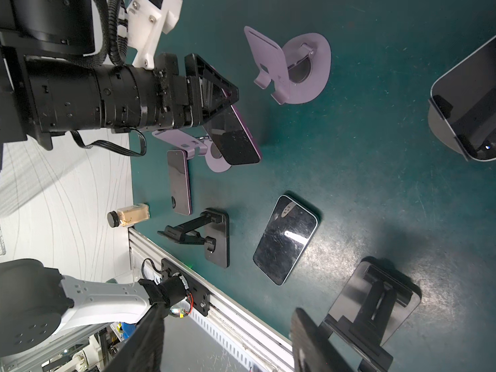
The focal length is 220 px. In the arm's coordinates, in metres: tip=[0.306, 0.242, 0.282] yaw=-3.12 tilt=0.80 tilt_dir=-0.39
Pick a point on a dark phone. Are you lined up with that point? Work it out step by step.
Dark phone: at (484, 97)
Going straight down, the gripper lands at: (370, 209)
Gap right in the image ≈ 0.077 m
Gap up in the image ≈ 0.106 m
Image right, in the arm's axes = (cos(yaw), sin(yaw)) = (cos(-3.12), sin(-3.12)) = (-1.000, -0.022)
Image up, in the arm's axes = (-sin(yaw), cos(yaw)) = (0.022, -1.000)
Move = gap right × image right + gap up × image up = 0.077 × (-1.000, -0.022) + 0.106 × (0.022, -1.000) = (-0.075, -0.108) m
Goal = tip + move = (0.306, 0.242) + (-0.075, -0.108) = (0.231, 0.134) m
Distance to move = √((-0.075)² + (-0.108)²) = 0.131 m
Lined up (within 0.02 m)? 0.131 ≥ 0.02, so no
